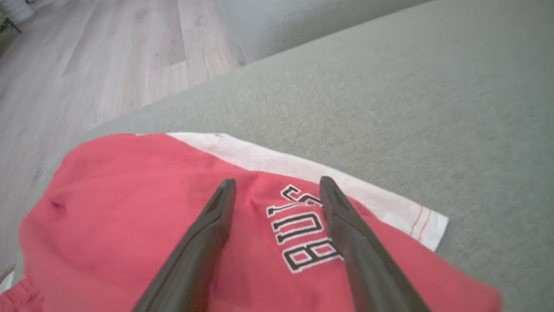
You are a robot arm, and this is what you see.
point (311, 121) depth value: 20.1 cm
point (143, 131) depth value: 25.1 cm
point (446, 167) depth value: 15.6 cm
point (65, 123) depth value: 89.3 cm
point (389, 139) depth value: 17.5 cm
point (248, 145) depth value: 16.6 cm
